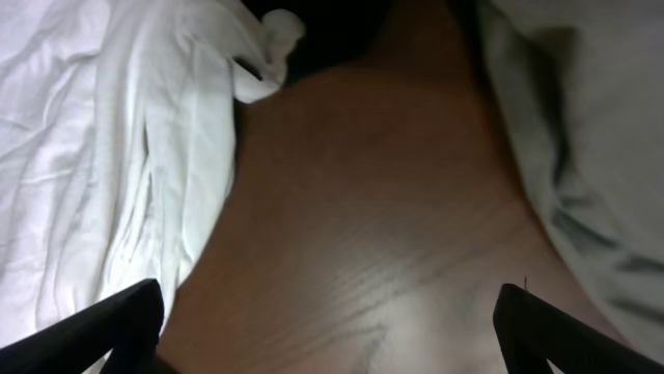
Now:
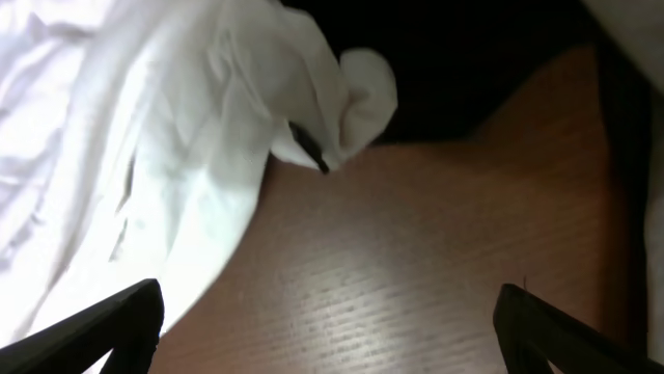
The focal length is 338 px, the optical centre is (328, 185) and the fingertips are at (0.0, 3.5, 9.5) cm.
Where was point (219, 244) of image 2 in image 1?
[216, 175]
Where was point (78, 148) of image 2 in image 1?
[107, 122]
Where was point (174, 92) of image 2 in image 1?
[160, 66]
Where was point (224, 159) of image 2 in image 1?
[204, 105]
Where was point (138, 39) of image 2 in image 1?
[130, 39]
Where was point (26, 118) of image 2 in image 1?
[67, 124]
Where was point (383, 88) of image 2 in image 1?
[290, 26]
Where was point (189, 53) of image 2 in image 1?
[163, 37]
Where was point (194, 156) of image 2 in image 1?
[184, 109]
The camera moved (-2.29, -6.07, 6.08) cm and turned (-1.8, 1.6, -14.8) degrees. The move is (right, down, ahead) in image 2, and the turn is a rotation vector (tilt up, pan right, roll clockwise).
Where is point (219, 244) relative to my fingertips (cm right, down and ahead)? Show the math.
In image 1: (216, 175)
Lens distortion: small
Corrected for the turn = (216, 175) rotated by (1.8, -1.6, 14.8) degrees = (213, 134)
Parallax in y = 134 - 244 = -110 px
Pixels from centre = 134 - 185 = -51 px
Depth = (focal length * move down - pixels from centre * move ahead) / parallax = (338 * (-6.07) - (-51) * 6.08) / (-110) = (-2051.66 - (-310.08)) / (-110) = -1741.58 / (-110) = 15.8 cm
Right of the camera = (x - centre x) * depth / focal length = (219 - 328) * 15.8 / 338 = -5.1 cm
Down from the camera = (y - centre y) * depth / focal length = (244 - 185) * 15.8 / 338 = 2.8 cm
Offset = (right, down, depth) - fingertips = (-5.1, 2.8, 15.8) - (0.0, 3.5, 9.5) = (-5.1, -0.7, 6.3) cm
Would the fingertips close on that exact spot? no
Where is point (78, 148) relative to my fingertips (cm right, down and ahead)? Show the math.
In image 1: (107, 122)
Lens distortion: small
Corrected for the turn = (107, 122) rotated by (1.8, -1.6, 14.8) degrees = (117, 53)
Parallax in y = 53 - 148 = -95 px
Pixels from centre = 53 - 185 = -132 px
Depth = (focal length * move down - pixels from centre * move ahead) / parallax = (338 * (-6.07) - (-132) * 6.08) / (-95) = (-2051.66 - (-802.56)) / (-95) = -1249.1 / (-95) = 13.1 cm
Right of the camera = (x - centre x) * depth / focal length = (78 - 328) * 13.1 / 338 = -9.7 cm
Down from the camera = (y - centre y) * depth / focal length = (148 - 185) * 13.1 / 338 = -1.4 cm
Offset = (right, down, depth) - fingertips = (-9.7, -1.4, 13.1) - (0.0, 3.5, 9.5) = (-9.7, -4.9, 3.6) cm
Would the fingertips close on that exact spot? no
